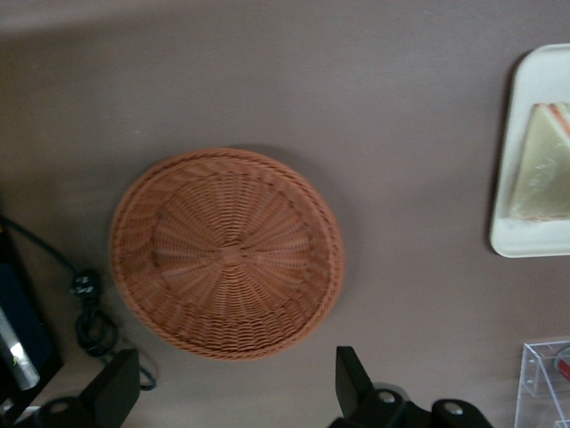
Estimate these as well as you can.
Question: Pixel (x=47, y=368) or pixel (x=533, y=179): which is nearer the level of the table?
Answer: pixel (x=533, y=179)

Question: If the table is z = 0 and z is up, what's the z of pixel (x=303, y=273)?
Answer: 1.8 centimetres

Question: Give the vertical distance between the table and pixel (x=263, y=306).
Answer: 1.7 centimetres

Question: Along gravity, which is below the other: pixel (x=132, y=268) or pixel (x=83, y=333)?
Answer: pixel (x=83, y=333)

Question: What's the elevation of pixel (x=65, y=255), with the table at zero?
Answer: 0.0 centimetres

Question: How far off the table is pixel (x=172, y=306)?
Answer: 2.5 centimetres

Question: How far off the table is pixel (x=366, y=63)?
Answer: 0.0 centimetres

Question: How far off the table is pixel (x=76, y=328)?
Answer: 1.6 centimetres

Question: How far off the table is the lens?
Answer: 44.3 centimetres

